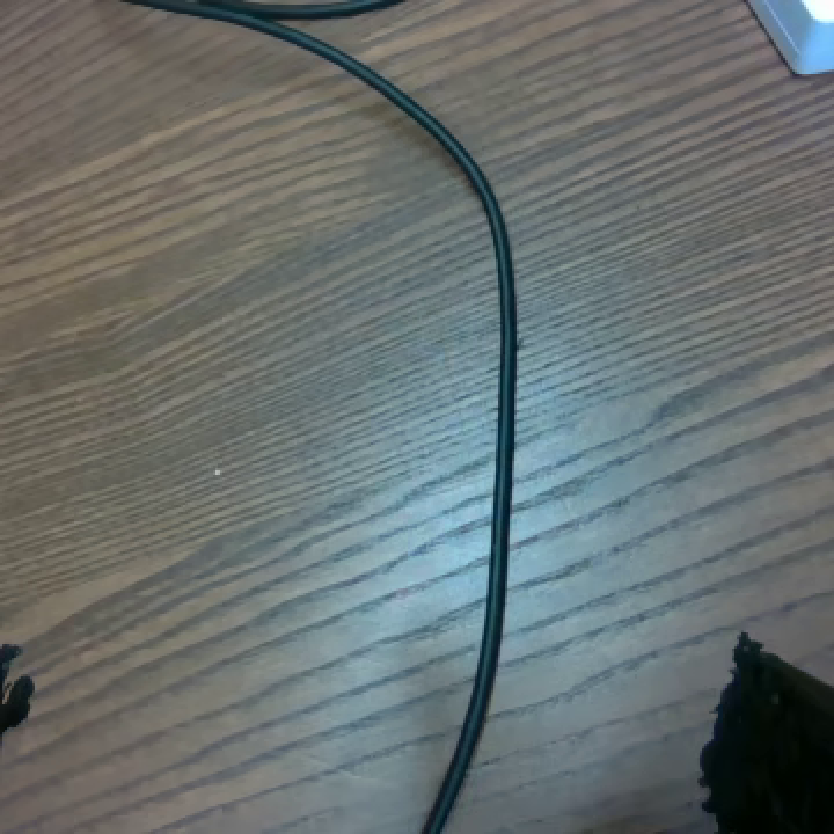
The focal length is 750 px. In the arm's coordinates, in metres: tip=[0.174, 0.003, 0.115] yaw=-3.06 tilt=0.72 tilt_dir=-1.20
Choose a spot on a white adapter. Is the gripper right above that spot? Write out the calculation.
White adapter: at (830, 33)
Going straight down, the gripper lands at: (473, 644)
Offset right in the image ~ 0.108 m
Offset up in the image ~ 0.169 m
Image right, in the arm's axes = (cos(yaw), sin(yaw)) = (cos(-3.06), sin(-3.06)) = (-0.997, -0.082)
Image up, in the arm's axes = (-sin(yaw), cos(yaw)) = (0.082, -0.997)
Move = offset right * image right + offset up * image up = 0.108 * (-0.997, -0.082) + 0.169 * (0.082, -0.997) = (-0.094, -0.177) m
New position = tip + move = (0.174, 0.003) + (-0.094, -0.177) = (0.080, -0.174) m
Distance to move = sqrt((-0.094)**2 + (-0.177)**2) = 0.200 m
Lined up (within 0.02 m)? 0.200 >= 0.02, so no
